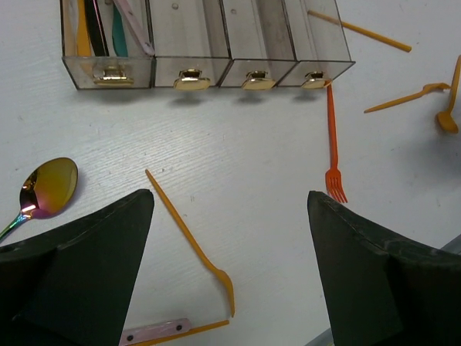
<question>How far is it from the fingertips to the orange utensil at pixel 333,175 in mm? A rough figure will do. Reply in plain English.</question>
<answer>The fingertips are 279 mm from the orange utensil at pixel 333,175.</answer>
